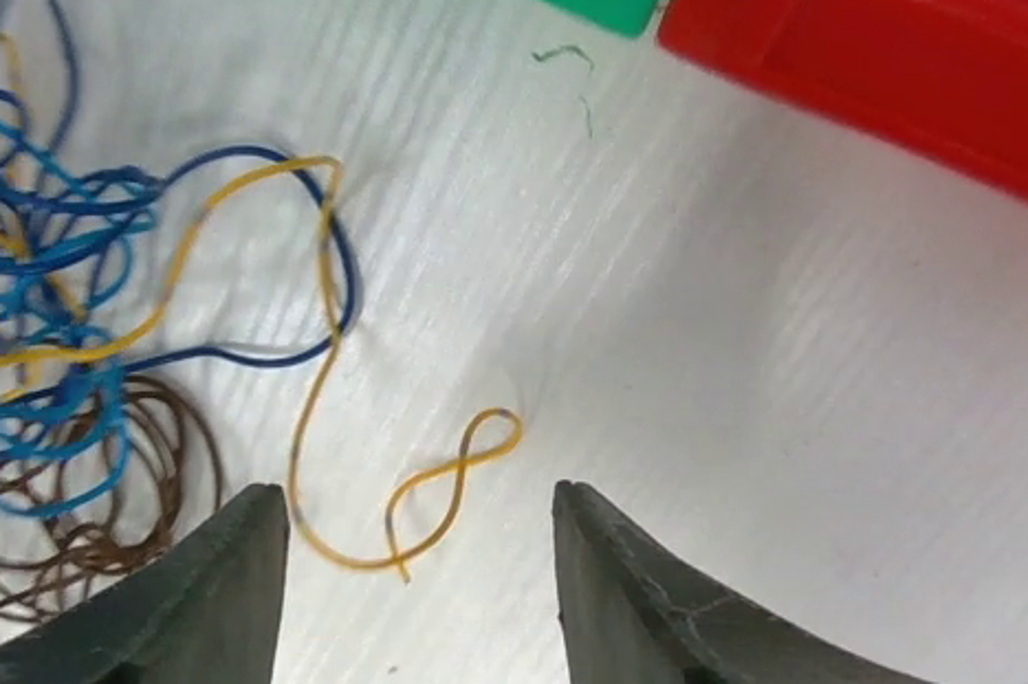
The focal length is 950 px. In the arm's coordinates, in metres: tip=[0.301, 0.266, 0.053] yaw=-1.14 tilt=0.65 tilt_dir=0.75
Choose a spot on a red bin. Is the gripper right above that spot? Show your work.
Red bin: at (993, 93)
Spot straight below the gripper: (472, 408)
Gap right in the picture: about 0.076 m
Gap up in the picture: about 0.061 m
Picture right, in the arm's axes = (cos(yaw), sin(yaw)) = (cos(-1.14), sin(-1.14)) = (0.418, -0.909)
Picture up, in the arm's axes = (-sin(yaw), cos(yaw)) = (0.909, 0.418)
Move = gap right * picture right + gap up * picture up = 0.076 * (0.418, -0.909) + 0.061 * (0.909, 0.418) = (0.087, -0.044) m
New position = tip + move = (0.301, 0.266) + (0.087, -0.044) = (0.388, 0.222) m
Length of the move = sqrt(0.087^2 + (-0.044)^2) = 0.097 m
Lined up (within 0.02 m)? 0.097 >= 0.02, so no
